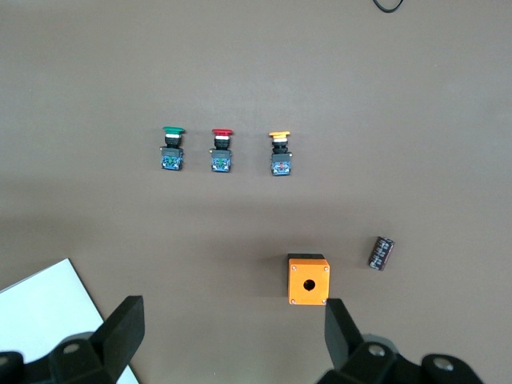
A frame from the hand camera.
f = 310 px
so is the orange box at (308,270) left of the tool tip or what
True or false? false
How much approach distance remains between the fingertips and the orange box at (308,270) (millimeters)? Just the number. 390
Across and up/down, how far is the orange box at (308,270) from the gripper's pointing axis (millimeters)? 107 to the right and 127 down
